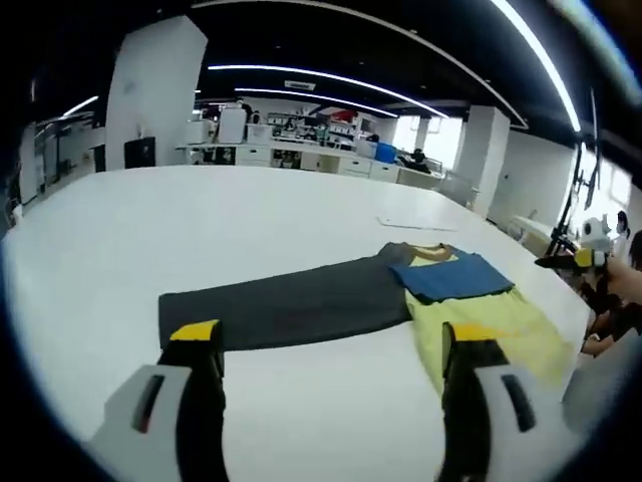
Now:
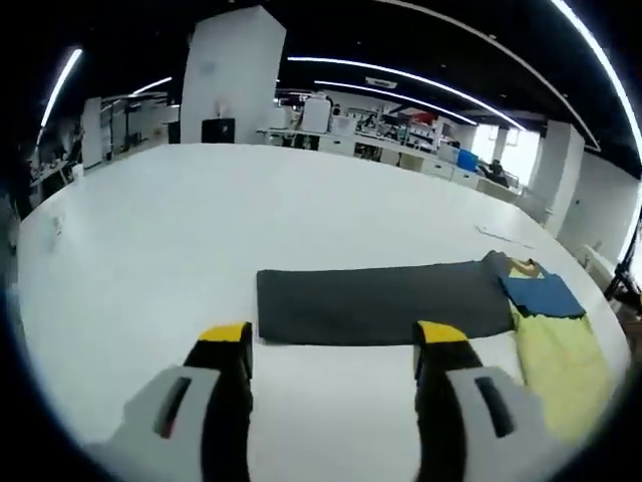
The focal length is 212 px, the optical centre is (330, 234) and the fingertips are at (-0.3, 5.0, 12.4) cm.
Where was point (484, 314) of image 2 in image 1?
[381, 308]
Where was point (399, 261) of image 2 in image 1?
[293, 267]
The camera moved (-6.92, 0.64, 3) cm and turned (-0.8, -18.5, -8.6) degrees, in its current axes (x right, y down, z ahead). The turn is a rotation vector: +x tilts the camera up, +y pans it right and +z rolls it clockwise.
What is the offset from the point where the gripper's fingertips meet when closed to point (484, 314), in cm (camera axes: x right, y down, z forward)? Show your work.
Same point in image 1: (381, 308)
Lens distortion: too large to triangulate
Depth ≈ 20.0 cm
Right of the camera ≈ 19.2 cm
Down from the camera ≈ 10.0 cm
Offset = (right, down, depth) - fingertips = (19.2, 10.0, 20.0) - (-0.3, 5.0, 12.4) = (19.5, 5.0, 7.6) cm
If I closed now, would that point be between the fingertips? no
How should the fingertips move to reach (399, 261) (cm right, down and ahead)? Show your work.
Same point in image 1: (293, 267)
Lens distortion: too large to triangulate
Depth ≈ 28.2 cm
Right of the camera ≈ 9.6 cm
Down from the camera ≈ 3.7 cm
Offset = (right, down, depth) - fingertips = (9.6, 3.7, 28.2) - (-0.3, 5.0, 12.4) = (9.9, -1.3, 15.8) cm
If I closed now, would that point be between the fingertips? no
